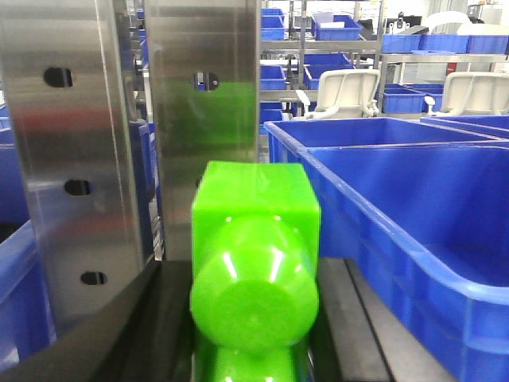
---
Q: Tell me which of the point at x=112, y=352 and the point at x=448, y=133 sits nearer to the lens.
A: the point at x=112, y=352
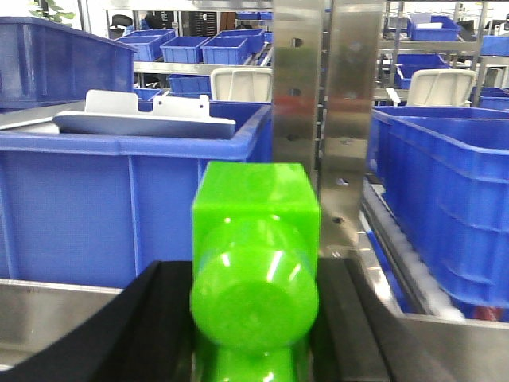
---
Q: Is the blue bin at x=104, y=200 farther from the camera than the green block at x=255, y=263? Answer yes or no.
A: yes
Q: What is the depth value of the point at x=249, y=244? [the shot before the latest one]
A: 89 millimeters
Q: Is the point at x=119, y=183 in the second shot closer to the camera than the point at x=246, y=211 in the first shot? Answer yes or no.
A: no
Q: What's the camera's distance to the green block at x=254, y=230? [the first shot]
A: 92 millimeters
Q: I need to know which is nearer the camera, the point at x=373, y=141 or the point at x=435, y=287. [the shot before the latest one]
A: the point at x=435, y=287
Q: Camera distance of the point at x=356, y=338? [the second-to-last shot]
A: 79 millimeters
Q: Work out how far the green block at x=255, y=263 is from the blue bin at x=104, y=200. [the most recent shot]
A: 305 millimeters
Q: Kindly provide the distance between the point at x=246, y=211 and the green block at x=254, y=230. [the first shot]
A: 7 millimeters
